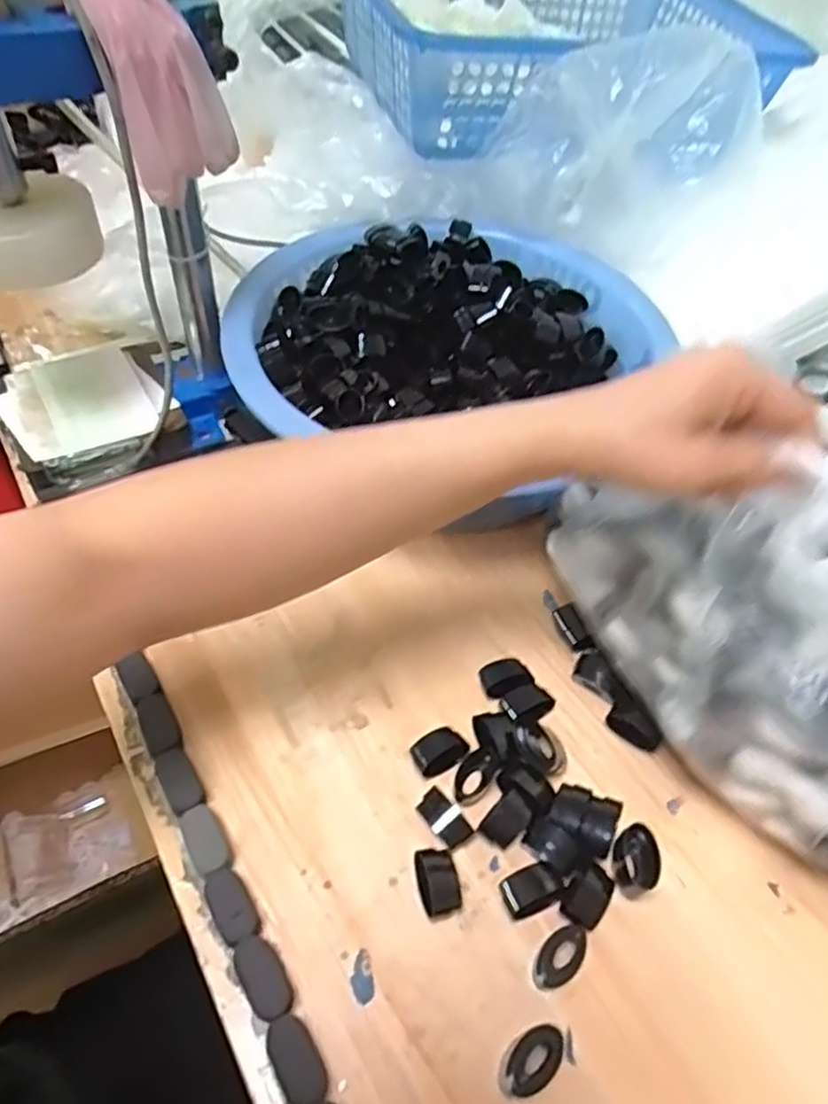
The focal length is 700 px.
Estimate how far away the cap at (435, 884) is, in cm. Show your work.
Opposite edges: (428, 848), (446, 917)
Physical span ≈ 3.8 cm
Span in pixels = sqrt((446 - 428)^2 + (917 - 848)^2) = 71 px
Distance = focal length * physical span / span in pixels = 700 * 3.8 / 71 = 37.5 cm
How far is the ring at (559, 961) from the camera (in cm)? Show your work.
Opposite edges: (574, 924), (541, 990)
Physical span ≈ 3.7 cm
Span in pixels = sqrt((574 - 541)^2 + (990 - 924)^2) = 74 px
Distance = focal length * physical span / span in pixels = 700 * 3.7 / 74 = 35.0 cm
